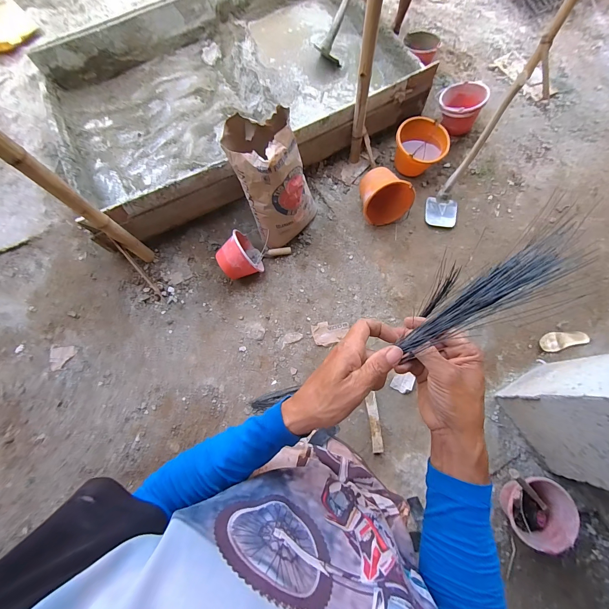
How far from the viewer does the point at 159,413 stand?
1.414 m

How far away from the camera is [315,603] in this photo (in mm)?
234

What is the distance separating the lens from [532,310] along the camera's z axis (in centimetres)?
144.9

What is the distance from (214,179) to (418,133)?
1.076 meters

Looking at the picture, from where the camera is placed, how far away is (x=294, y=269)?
159.4 cm

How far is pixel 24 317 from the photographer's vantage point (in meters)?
1.709

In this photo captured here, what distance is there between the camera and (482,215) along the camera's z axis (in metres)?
1.630

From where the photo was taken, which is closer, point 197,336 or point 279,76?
point 197,336

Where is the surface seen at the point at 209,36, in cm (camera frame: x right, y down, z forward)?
(-63.5, -179.5, 198.3)

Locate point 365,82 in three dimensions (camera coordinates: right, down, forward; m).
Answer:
(0.271, -0.992, 1.320)

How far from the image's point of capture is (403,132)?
5.078ft

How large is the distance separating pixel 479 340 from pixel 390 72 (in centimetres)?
168.0

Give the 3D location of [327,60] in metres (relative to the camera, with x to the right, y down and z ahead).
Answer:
(0.146, -1.558, 1.886)

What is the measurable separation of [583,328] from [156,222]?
7.194 feet

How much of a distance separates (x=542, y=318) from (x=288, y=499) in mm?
1619

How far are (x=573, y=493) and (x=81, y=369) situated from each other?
231.8 cm

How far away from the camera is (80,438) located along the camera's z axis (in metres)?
1.410

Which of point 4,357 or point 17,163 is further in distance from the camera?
point 4,357

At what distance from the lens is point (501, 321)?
1.438 meters

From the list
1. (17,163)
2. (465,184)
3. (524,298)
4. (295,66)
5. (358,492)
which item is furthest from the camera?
(295,66)

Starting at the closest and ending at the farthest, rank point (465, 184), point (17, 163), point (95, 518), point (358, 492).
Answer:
point (95, 518) < point (358, 492) < point (17, 163) < point (465, 184)

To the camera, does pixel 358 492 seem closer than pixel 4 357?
Yes

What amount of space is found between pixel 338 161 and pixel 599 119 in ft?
5.557
